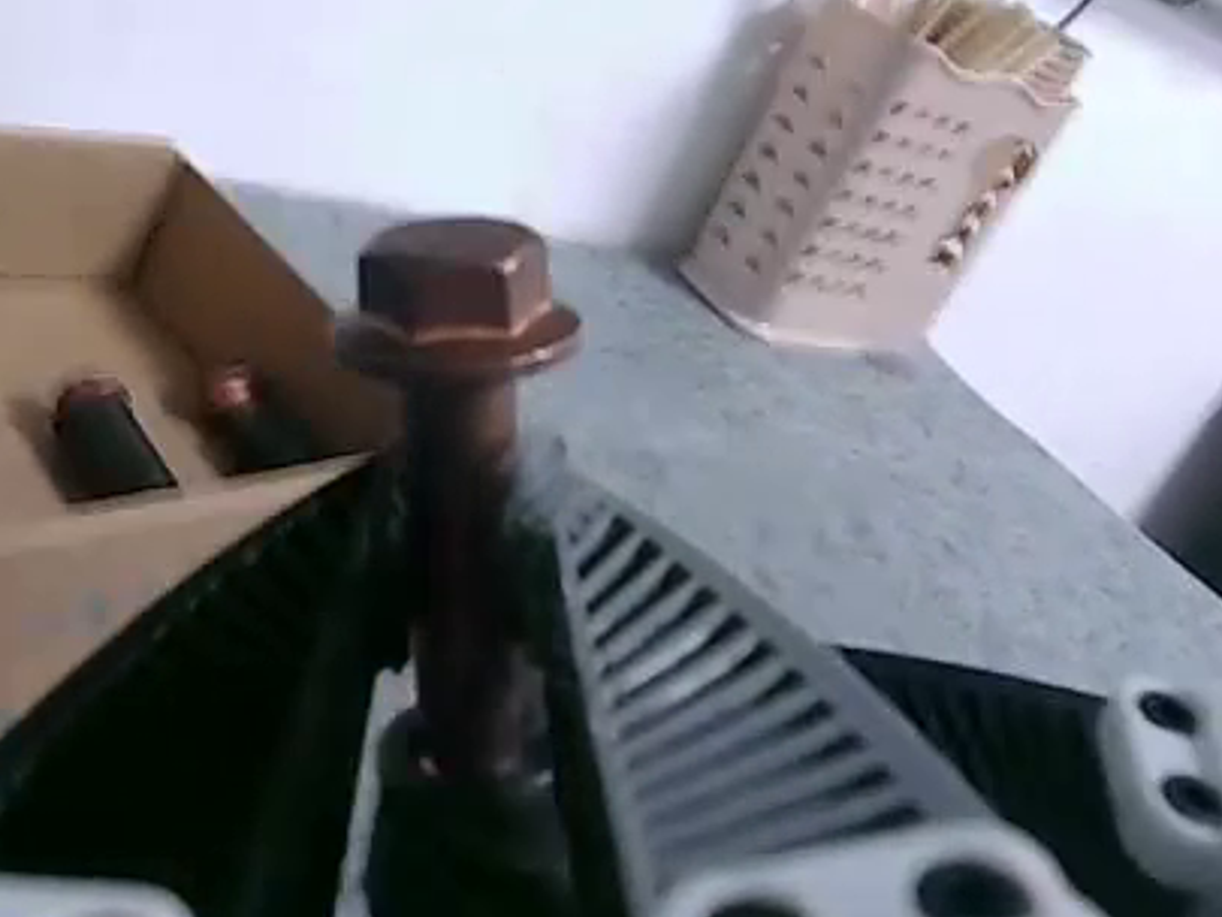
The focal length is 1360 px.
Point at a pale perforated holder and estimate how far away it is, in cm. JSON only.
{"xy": [882, 170], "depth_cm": 64.9}
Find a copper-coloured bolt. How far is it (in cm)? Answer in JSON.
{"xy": [460, 309], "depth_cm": 11.0}
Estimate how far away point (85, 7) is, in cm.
48.0
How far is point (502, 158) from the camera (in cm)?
61.5
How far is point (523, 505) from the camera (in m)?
0.117
